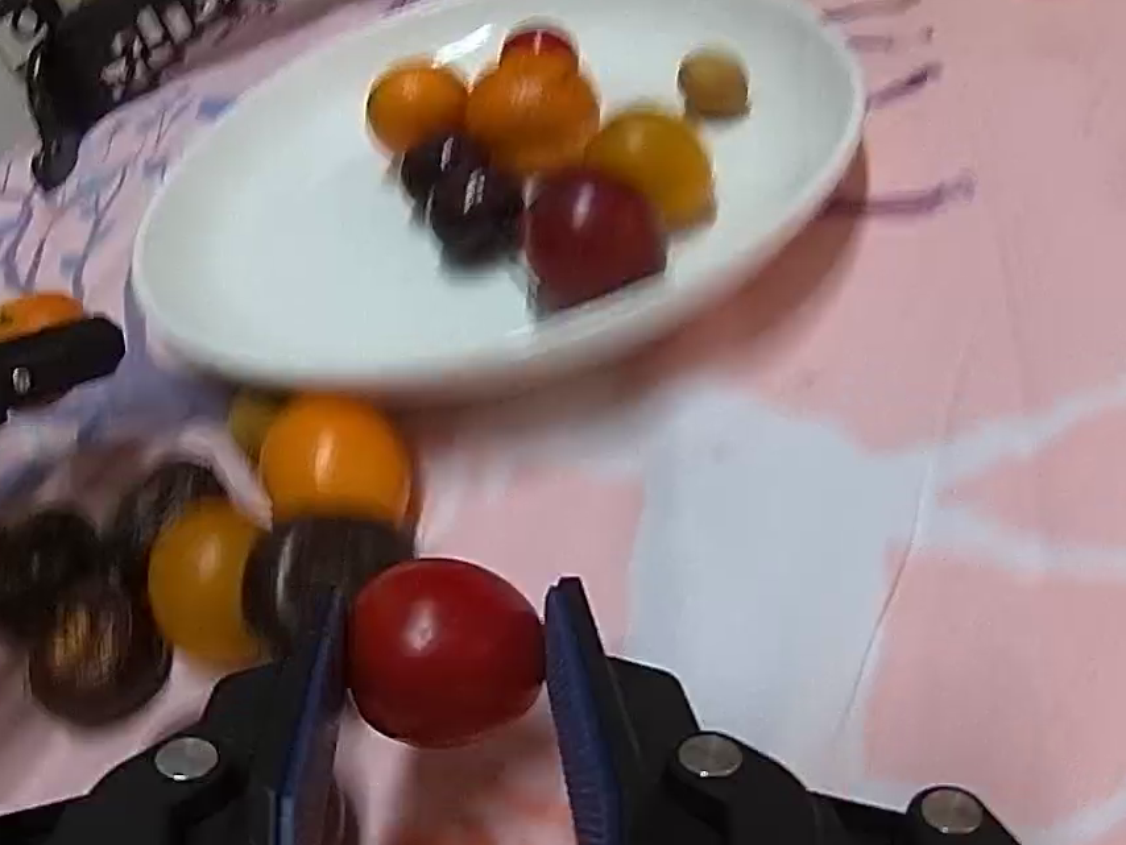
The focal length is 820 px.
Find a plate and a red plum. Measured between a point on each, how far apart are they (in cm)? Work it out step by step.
Plate: at (277, 251), depth ≈ 29.0 cm
Red plum: at (591, 236), depth ≈ 19.0 cm
Difference in the image plane ≈ 9.8 cm
Depth difference = 29.0 - 19.0 = 10.0 cm
Straight-line distance = sqrt(difference in the image plane^2 + depth difference^2) = sqrt(9.8^2 + 10.0^2) = 14.0 cm
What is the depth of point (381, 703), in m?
0.115
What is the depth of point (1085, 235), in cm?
17.5
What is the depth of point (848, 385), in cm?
17.8
